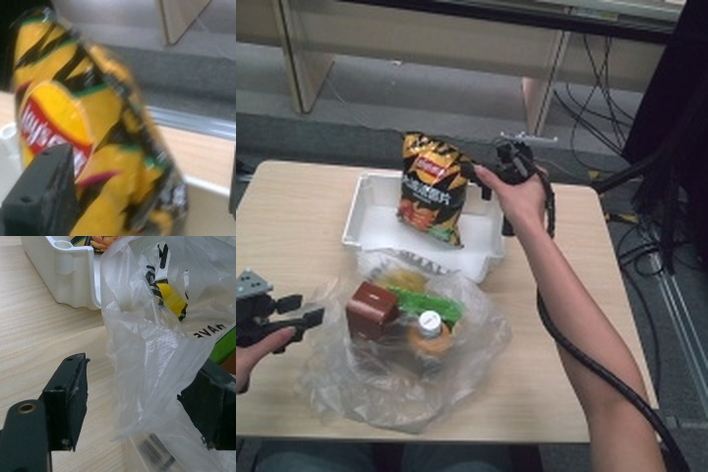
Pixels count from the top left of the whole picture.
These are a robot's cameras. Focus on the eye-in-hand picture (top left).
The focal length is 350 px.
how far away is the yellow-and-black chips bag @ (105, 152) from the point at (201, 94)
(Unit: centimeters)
134.8 cm
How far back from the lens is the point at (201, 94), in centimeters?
143.1 cm
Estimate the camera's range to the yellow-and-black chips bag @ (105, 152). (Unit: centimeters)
13.4 cm
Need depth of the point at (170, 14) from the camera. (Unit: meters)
1.677 m
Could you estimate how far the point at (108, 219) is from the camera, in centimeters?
13.6 cm
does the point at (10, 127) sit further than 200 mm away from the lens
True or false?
True
